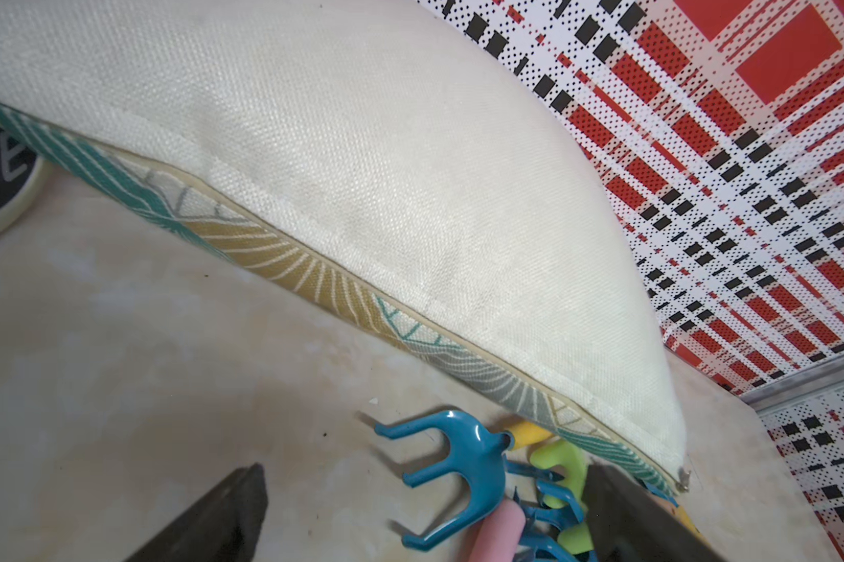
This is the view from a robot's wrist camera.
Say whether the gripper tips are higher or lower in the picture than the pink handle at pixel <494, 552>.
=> In the picture, the gripper tips appear higher than the pink handle at pixel <494, 552>.
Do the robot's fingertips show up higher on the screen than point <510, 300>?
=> No.
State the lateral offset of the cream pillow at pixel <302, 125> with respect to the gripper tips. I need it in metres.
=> Best guess: 0.051m to the left.
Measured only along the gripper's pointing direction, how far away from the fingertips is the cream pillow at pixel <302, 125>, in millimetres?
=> About 98mm.
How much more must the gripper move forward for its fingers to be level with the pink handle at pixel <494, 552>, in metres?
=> 0.059m.
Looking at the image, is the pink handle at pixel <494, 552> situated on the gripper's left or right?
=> That's right.
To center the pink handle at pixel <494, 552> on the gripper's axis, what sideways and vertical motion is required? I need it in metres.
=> Move the gripper 0.044m to the right and 0.144m down.
